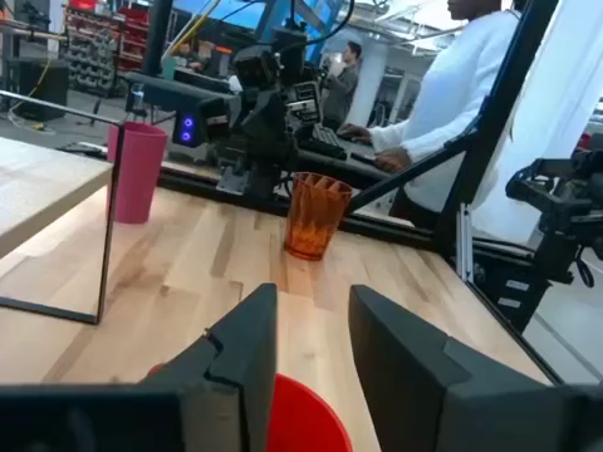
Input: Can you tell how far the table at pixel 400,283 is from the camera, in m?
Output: about 0.604 metres
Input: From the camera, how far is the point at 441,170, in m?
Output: about 0.856 metres
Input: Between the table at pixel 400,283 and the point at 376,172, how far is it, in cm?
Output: about 27.9 centimetres
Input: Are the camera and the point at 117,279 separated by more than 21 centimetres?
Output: yes
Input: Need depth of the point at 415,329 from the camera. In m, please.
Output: about 0.078 metres
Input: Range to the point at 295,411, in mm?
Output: about 207 millimetres
